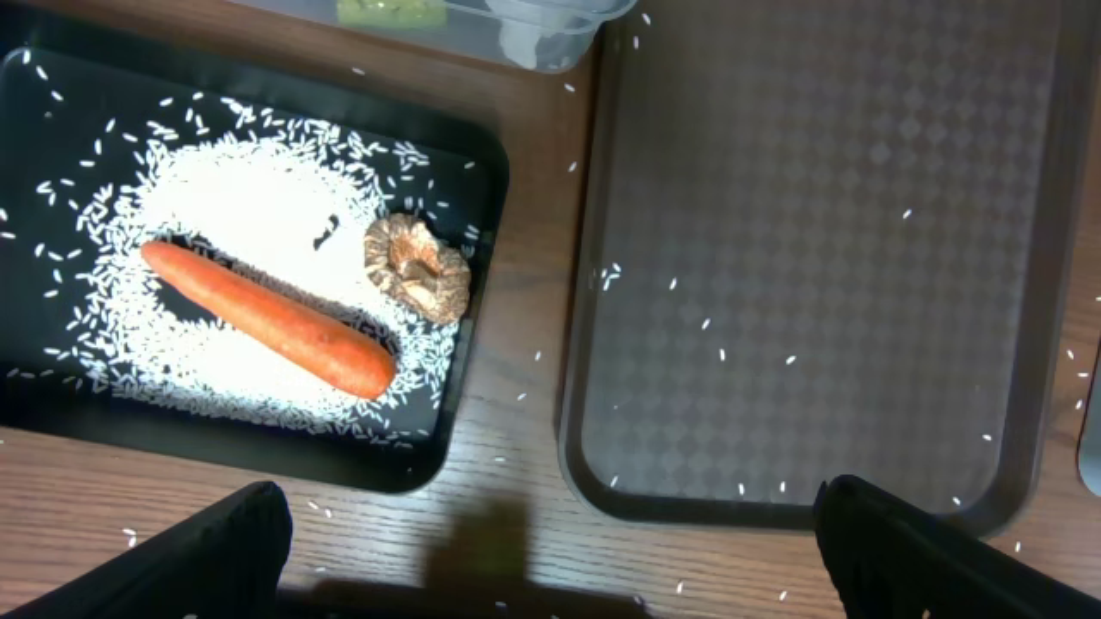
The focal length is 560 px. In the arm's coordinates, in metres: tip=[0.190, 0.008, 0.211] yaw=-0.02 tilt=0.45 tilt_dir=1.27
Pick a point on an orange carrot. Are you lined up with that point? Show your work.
Orange carrot: at (312, 337)
Spot straight below the gripper: (501, 358)
Gap right in the image ≈ -0.094 m
Gap up in the image ≈ 0.013 m
Image right, in the arm's axes = (cos(yaw), sin(yaw)) = (cos(-0.02), sin(-0.02)) = (1.000, -0.020)
Image up, in the arm's axes = (-sin(yaw), cos(yaw)) = (0.020, 1.000)
Move = gap right * image right + gap up * image up = -0.094 * (1.000, -0.020) + 0.013 * (0.020, 1.000) = (-0.094, 0.015) m
New position = tip + move = (0.190, 0.008) + (-0.094, 0.015) = (0.096, 0.023) m
Length of the move = sqrt((-0.094)^2 + 0.015^2) = 0.095 m
Lined up (within 0.02 m)? 0.095 >= 0.02, so no
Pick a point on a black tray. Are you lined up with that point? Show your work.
Black tray: at (116, 69)
Spot straight below the gripper: (501, 358)
Gap right in the image ≈ -0.197 m
Gap up in the image ≈ 0.148 m
Image right, in the arm's axes = (cos(yaw), sin(yaw)) = (cos(-0.02), sin(-0.02)) = (1.000, -0.020)
Image up, in the arm's axes = (-sin(yaw), cos(yaw)) = (0.020, 1.000)
Move = gap right * image right + gap up * image up = -0.197 * (1.000, -0.020) + 0.148 * (0.020, 1.000) = (-0.194, 0.152) m
New position = tip + move = (0.190, 0.008) + (-0.194, 0.152) = (-0.004, 0.160) m
Length of the move = sqrt((-0.194)^2 + 0.152^2) = 0.246 m
Lined up (within 0.02 m)? 0.246 >= 0.02, so no
